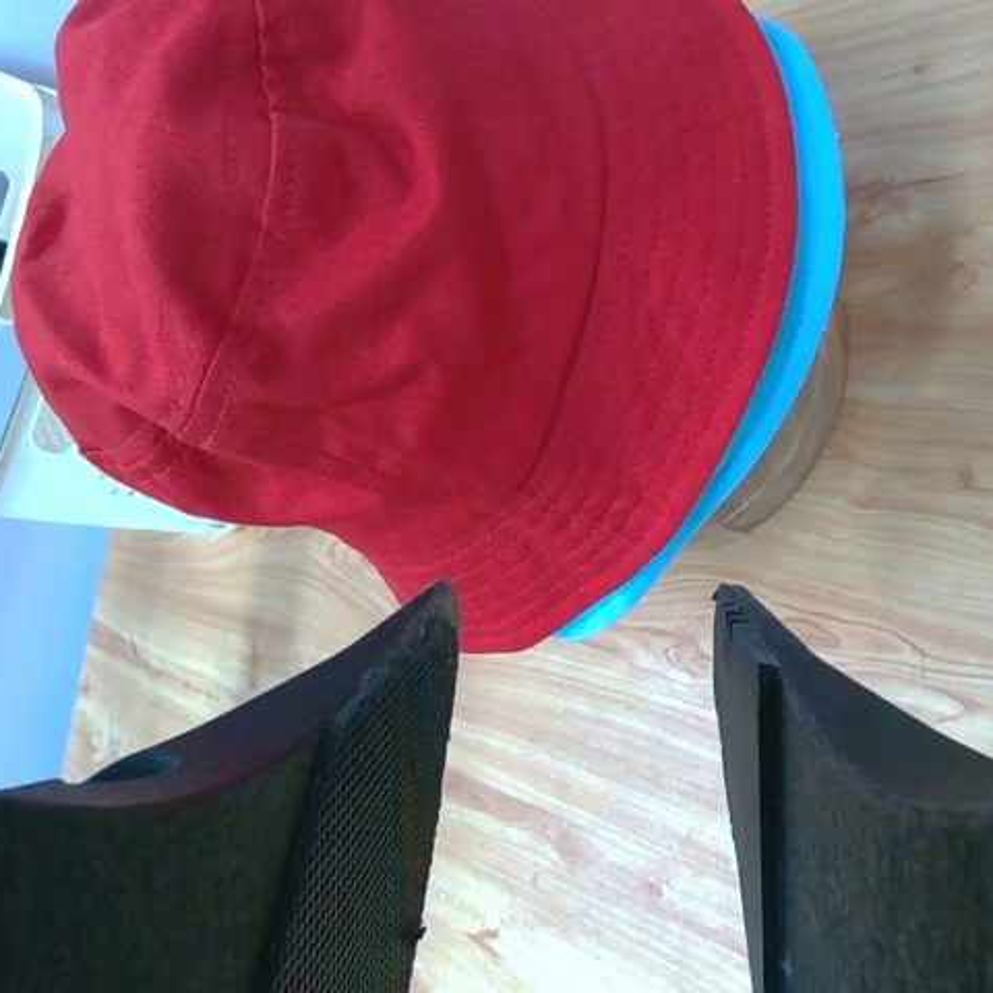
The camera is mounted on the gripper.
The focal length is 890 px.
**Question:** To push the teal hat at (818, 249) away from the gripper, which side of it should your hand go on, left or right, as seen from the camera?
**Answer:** left

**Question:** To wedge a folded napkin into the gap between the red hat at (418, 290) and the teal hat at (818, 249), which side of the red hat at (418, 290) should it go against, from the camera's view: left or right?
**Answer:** right

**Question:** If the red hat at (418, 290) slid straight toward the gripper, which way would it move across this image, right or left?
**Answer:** right

